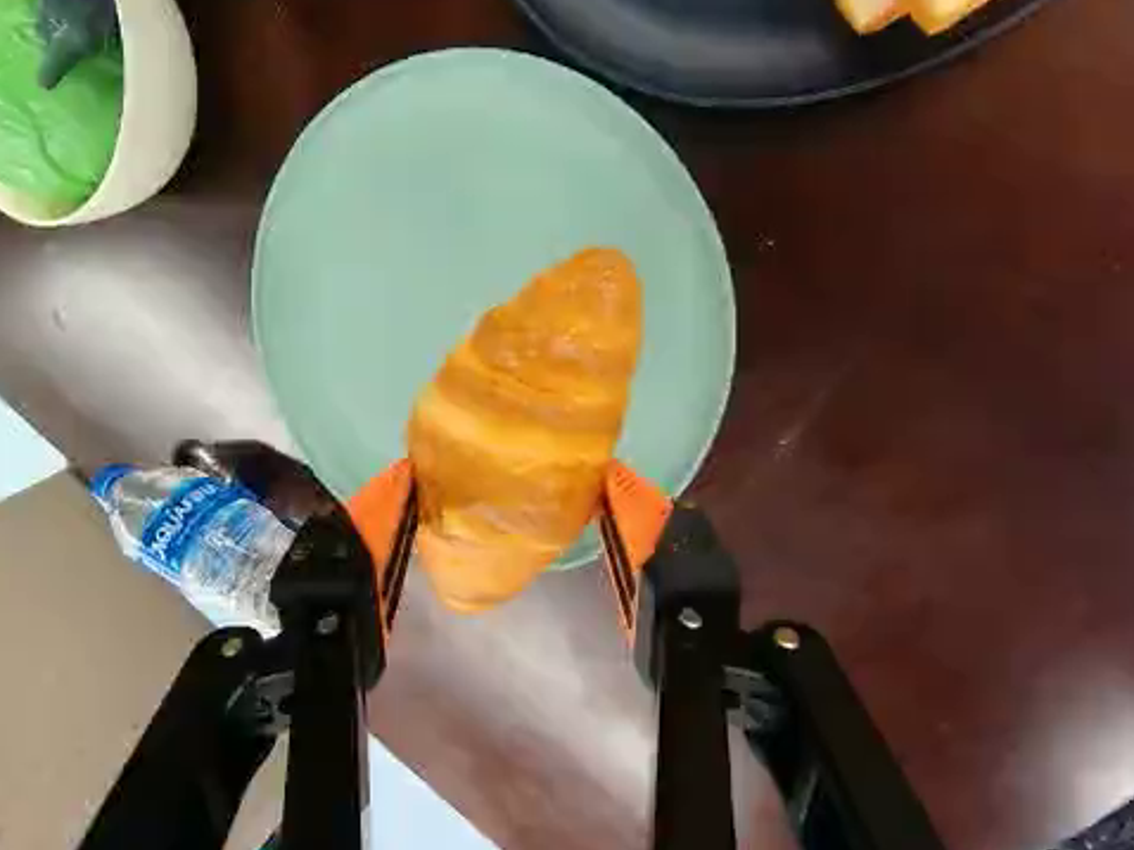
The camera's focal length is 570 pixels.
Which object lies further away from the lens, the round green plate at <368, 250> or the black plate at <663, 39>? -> The round green plate
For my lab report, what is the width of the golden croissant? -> Approximately 0.060 m
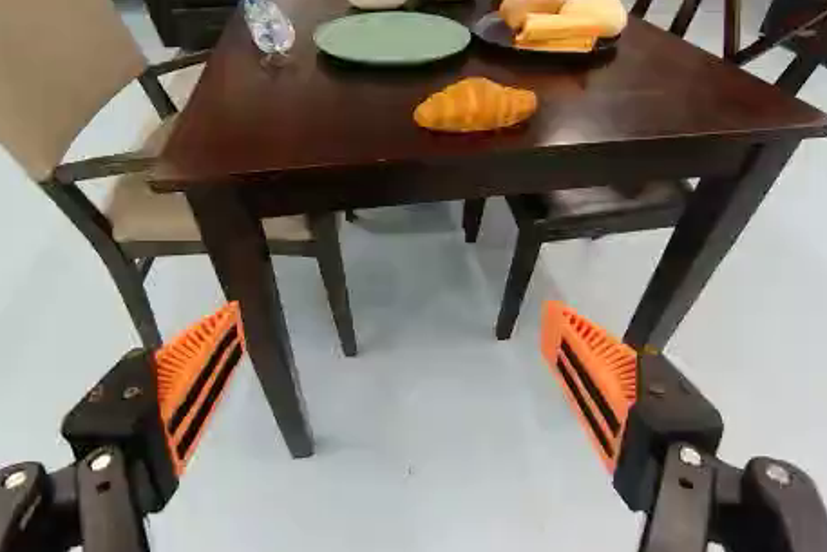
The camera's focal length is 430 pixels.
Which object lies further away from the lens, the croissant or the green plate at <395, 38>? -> The green plate
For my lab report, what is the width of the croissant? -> Approximately 0.062 m
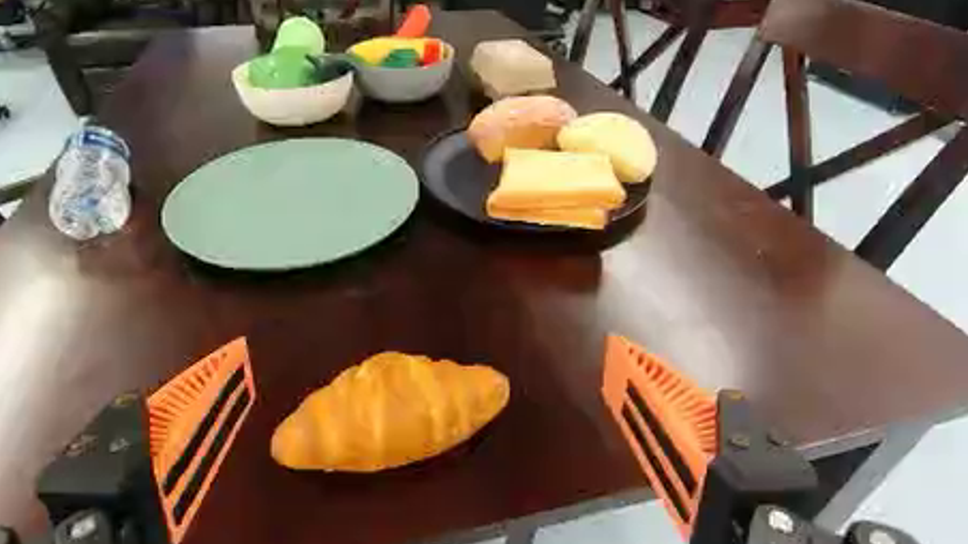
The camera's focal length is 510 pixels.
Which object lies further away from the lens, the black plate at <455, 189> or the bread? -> The black plate
